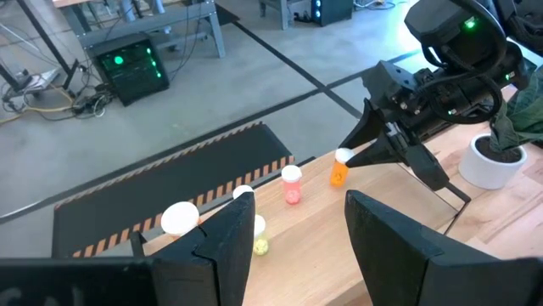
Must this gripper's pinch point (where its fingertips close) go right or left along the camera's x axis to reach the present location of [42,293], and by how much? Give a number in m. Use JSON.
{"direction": "left", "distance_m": 0.041}

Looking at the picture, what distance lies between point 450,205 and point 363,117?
17.9 centimetres

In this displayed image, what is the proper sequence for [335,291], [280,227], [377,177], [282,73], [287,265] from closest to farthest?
[335,291] < [287,265] < [280,227] < [377,177] < [282,73]

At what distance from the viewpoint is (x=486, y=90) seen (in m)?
0.284

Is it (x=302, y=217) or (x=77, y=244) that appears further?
(x=77, y=244)

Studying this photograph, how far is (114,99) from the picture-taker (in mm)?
2514

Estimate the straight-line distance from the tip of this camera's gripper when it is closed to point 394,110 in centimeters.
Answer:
25.0

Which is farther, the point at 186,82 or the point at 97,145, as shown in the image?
the point at 186,82

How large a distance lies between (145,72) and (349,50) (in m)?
1.963

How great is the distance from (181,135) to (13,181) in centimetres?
116.9

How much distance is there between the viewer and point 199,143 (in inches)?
78.14

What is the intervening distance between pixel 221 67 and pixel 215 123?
89.1cm

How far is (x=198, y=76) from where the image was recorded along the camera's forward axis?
2667 millimetres

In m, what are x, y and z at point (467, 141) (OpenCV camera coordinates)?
(0.474, -0.035, 0.670)

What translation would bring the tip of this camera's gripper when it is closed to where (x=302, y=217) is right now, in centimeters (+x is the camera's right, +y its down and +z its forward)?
(3.0, 6.9, 28.7)

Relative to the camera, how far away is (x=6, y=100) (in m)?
2.506

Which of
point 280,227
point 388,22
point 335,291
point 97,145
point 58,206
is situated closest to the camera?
point 335,291

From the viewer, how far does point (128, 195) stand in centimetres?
169.4

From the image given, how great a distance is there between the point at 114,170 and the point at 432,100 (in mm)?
2026

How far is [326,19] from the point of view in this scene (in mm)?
3189

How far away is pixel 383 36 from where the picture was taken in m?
2.944

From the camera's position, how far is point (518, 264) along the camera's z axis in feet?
0.124

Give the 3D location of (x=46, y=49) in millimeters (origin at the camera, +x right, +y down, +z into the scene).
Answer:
(-2494, -1158, 2970)

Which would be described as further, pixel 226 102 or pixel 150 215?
pixel 226 102

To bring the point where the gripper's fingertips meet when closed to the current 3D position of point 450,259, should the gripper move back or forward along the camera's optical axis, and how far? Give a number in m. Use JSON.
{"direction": "back", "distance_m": 0.053}

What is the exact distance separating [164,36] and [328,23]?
1.860 meters

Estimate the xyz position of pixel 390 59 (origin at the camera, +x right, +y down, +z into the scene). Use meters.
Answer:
(1.099, -0.904, 2.581)
